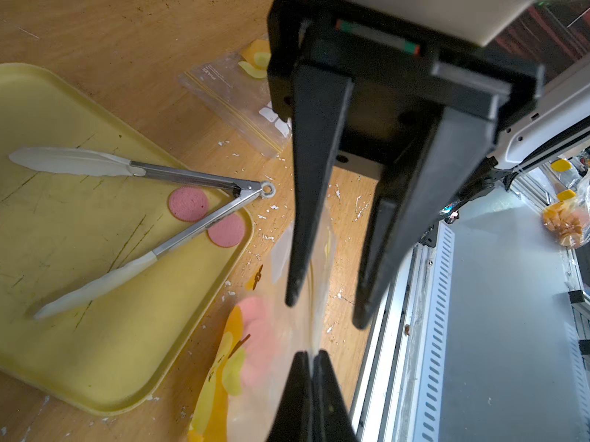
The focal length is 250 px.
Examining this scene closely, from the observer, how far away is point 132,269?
251 mm

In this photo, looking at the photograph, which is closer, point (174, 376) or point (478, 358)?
point (174, 376)

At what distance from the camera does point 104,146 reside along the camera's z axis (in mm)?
296

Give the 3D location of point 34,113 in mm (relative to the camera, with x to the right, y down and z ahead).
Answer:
(-280, -108, 280)

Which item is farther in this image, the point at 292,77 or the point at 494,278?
the point at 494,278

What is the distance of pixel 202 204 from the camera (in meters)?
0.31

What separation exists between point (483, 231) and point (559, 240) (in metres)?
0.35

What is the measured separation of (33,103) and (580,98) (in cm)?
62.1

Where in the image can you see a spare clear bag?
[239,99]

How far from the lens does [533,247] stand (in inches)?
23.92

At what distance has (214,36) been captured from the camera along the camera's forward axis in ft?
1.45

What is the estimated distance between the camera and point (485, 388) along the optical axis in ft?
1.24

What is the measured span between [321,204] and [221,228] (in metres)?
0.24

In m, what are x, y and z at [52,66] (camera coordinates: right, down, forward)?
(-0.289, -0.172, 0.310)

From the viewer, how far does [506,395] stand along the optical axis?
1.270 feet

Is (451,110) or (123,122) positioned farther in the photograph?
(123,122)

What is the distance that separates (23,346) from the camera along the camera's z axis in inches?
8.20

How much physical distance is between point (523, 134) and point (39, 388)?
0.57 metres
